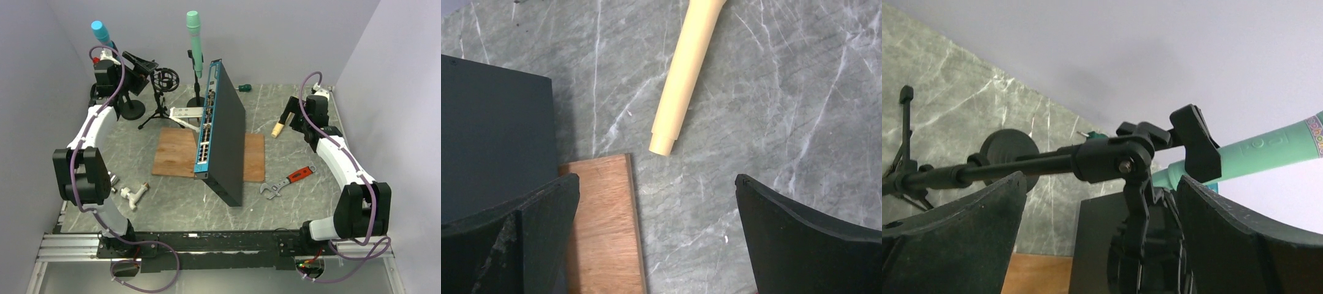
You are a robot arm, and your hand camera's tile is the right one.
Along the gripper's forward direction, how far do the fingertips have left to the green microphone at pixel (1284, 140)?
about 7.0 centimetres
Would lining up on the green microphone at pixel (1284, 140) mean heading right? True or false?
true
